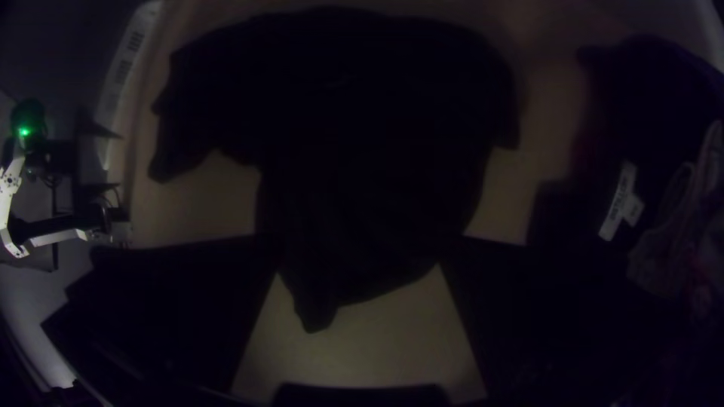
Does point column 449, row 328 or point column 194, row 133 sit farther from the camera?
point column 194, row 133
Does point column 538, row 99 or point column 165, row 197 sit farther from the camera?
point column 165, row 197
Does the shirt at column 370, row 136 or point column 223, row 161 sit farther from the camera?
point column 223, row 161
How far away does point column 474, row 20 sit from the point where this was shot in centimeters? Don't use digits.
twenty centimetres
